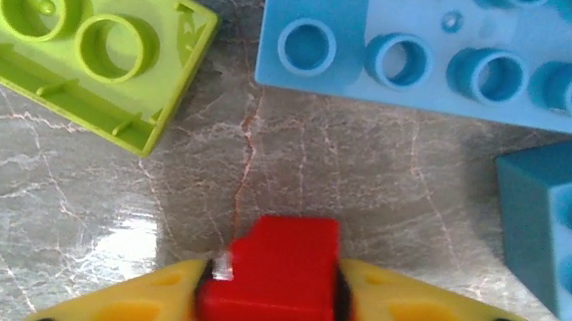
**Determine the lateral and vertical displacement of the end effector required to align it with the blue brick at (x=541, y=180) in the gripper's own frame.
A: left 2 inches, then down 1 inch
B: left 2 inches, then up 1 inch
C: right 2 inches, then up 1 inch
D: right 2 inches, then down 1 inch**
C

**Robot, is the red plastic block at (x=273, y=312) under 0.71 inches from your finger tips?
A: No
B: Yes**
A

